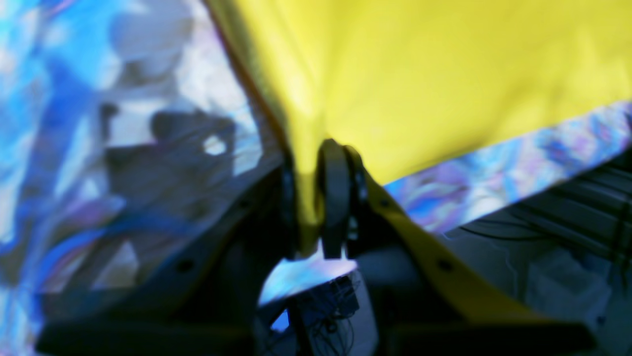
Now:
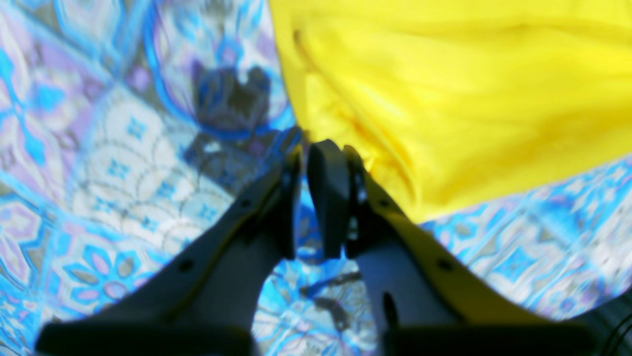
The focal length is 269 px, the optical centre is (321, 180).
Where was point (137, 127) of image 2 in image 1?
out of view
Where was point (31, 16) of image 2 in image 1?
out of view
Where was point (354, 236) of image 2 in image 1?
on the gripper
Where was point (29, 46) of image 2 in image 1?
out of view
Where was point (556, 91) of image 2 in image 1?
out of view
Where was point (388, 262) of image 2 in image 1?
on the gripper
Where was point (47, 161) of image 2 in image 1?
out of view
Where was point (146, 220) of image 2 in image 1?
out of view
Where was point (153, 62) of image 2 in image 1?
out of view
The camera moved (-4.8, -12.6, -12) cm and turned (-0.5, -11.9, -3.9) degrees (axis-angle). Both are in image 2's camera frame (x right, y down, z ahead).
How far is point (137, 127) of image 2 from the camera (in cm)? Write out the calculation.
In image 1: out of view, so can't triangulate
Estimated depth ≈ 15.6 cm
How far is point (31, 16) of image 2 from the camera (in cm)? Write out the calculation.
In image 1: out of view, so can't triangulate
Estimated depth ≈ 13.1 cm
